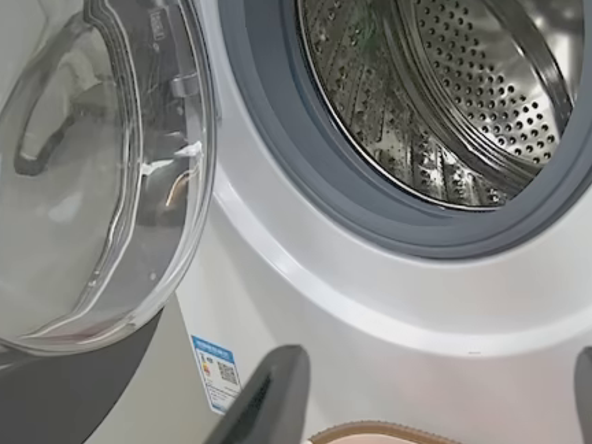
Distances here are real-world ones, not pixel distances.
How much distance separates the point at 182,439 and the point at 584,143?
63.1 centimetres

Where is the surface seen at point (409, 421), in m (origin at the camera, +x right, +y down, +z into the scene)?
(0.102, 0.186, 0.606)

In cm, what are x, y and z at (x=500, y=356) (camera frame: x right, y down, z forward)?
(15.7, 10.5, 50.2)

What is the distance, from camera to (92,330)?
395mm

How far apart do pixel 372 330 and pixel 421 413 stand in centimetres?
8.9

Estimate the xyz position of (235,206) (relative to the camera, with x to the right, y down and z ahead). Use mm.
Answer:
(-57, -12, 661)

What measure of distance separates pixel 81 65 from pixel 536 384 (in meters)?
0.373

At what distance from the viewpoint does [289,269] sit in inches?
25.39

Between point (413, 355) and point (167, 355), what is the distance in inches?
21.82

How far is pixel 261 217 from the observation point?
657 mm

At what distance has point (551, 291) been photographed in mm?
469

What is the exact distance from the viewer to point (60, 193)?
40.3 cm

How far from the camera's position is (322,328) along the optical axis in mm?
635

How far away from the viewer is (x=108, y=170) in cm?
42.7

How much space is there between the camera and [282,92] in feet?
2.002

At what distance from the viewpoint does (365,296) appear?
60.1 centimetres

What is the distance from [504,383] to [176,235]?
0.896 feet
